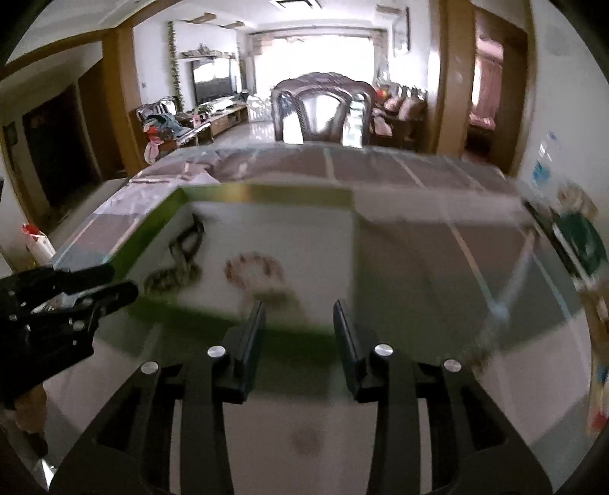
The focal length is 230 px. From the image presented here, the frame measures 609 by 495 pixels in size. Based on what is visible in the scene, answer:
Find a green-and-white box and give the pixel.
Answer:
(582, 240)

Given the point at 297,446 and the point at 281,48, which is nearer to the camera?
the point at 297,446

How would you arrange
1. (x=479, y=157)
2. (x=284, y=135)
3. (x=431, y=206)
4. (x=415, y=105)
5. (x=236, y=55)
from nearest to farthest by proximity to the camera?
(x=431, y=206), (x=284, y=135), (x=415, y=105), (x=479, y=157), (x=236, y=55)

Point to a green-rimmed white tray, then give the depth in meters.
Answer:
(267, 194), 0.322 meters

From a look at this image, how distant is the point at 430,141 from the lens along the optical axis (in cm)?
180.7

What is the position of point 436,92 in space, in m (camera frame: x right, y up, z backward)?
(1.210, 1.382, -1.485)

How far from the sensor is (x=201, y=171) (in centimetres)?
54.5

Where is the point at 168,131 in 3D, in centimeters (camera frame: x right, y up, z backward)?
(-167.7, 146.0, -234.5)

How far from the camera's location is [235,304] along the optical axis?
0.25 m

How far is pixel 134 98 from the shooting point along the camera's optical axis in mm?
2047

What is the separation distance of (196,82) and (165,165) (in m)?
3.96

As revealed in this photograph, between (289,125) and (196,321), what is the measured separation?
3.069ft

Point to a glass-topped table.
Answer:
[411, 236]

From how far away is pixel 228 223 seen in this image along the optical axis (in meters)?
0.34

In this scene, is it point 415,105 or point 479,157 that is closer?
point 415,105

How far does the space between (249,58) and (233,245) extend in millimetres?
6143

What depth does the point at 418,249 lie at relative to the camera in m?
0.31

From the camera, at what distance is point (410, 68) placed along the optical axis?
7.764 feet

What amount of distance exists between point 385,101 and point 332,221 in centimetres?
415.4

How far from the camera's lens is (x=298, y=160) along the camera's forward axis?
56.1 centimetres
